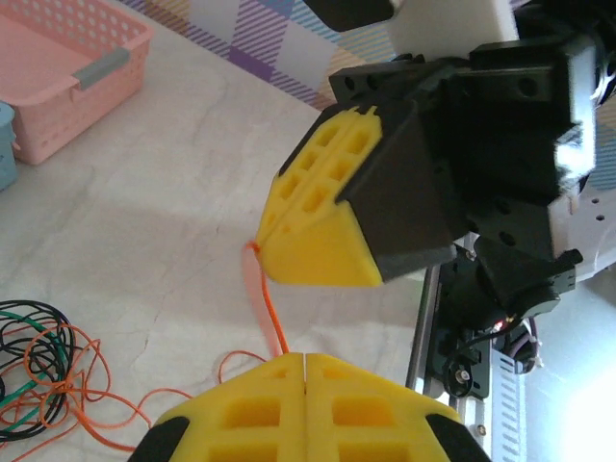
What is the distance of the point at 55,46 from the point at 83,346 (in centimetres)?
41.0

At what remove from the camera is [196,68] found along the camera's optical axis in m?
0.571

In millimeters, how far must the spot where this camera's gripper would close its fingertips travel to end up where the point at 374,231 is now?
48

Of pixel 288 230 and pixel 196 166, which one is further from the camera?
pixel 196 166

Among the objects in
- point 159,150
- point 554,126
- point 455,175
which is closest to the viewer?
point 554,126

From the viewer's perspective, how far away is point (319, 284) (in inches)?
5.07

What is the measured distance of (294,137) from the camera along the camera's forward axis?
0.552m

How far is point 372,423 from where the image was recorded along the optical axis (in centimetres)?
7.2

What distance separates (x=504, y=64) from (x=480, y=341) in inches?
14.66

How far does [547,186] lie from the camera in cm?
11.5

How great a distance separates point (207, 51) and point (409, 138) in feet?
1.937

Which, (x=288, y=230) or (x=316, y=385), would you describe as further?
(x=288, y=230)

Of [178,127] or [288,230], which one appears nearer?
[288,230]

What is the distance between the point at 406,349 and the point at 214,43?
24.02 inches

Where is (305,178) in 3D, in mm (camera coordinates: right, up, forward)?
(1, 19, 134)

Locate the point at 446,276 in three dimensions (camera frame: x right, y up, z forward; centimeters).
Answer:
(18.1, -5.6, 47.5)

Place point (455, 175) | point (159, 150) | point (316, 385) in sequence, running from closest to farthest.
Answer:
point (316, 385) < point (455, 175) < point (159, 150)

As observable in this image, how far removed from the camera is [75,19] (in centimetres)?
46.6

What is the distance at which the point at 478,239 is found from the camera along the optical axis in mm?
380

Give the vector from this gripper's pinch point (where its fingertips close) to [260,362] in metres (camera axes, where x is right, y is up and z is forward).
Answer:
(-0.039, -0.082, 0.247)

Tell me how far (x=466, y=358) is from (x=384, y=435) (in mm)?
399

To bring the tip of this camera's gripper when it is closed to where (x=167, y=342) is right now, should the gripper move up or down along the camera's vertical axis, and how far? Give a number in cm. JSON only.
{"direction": "down", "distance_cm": 5.9}

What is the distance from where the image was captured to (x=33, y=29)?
1.605 feet

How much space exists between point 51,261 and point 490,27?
363 mm

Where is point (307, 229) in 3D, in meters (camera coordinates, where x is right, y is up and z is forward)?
(0.002, 0.001, 0.117)

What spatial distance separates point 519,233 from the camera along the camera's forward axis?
13.1 cm

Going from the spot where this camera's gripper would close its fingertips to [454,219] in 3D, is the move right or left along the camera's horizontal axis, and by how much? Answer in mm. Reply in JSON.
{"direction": "right", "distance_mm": 55}
